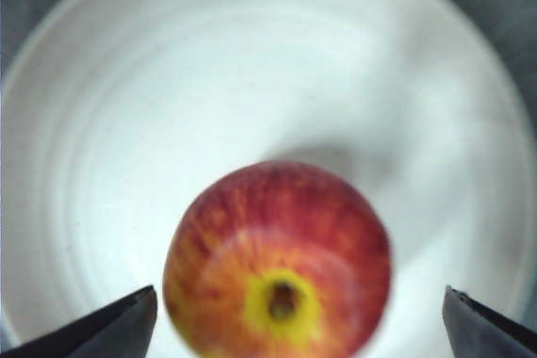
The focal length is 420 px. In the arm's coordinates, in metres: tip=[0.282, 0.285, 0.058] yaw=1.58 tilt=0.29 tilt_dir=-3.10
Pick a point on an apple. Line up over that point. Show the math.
Apple: pixel (279, 269)
Where the gripper would land: (308, 297)
Gap right in the picture ≈ -0.008 m
Gap up in the picture ≈ 0.012 m
Picture right, in the arm's axes = (cos(yaw), sin(yaw)) = (cos(1.58), sin(1.58)) = (-0.009, 1.000)
Picture up, in the arm's axes = (-sin(yaw), cos(yaw)) = (-1.000, -0.009)
Move = gap right · picture right + gap up · picture up = -0.008 · (-0.009, 1.000) + 0.012 · (-1.000, -0.009) = (-0.012, -0.008) m
Goal = tip + move = (0.282, 0.285) + (-0.012, -0.008) = (0.270, 0.277) m
Length of the move = √((-0.012)² + (-0.008)²) = 0.014 m
Lined up already (within 0.02 m)? 0.014 < 0.02, so yes
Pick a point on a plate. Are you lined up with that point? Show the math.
Plate: pixel (283, 75)
Where the gripper would land: (308, 297)
Gap right in the picture ≈ -0.011 m
Gap up in the picture ≈ 0.078 m
Picture right, in the arm's axes = (cos(yaw), sin(yaw)) = (cos(1.58), sin(1.58)) = (-0.009, 1.000)
Picture up, in the arm's axes = (-sin(yaw), cos(yaw)) = (-1.000, -0.009)
Move = gap right · picture right + gap up · picture up = -0.011 · (-0.009, 1.000) + 0.078 · (-1.000, -0.009) = (-0.078, -0.012) m
Goal = tip + move = (0.282, 0.285) + (-0.078, -0.012) = (0.204, 0.273) m
Length of the move = √((-0.078)² + (-0.012)²) = 0.079 m
Lined up (within 0.02 m)? 0.079 ≥ 0.02, so no
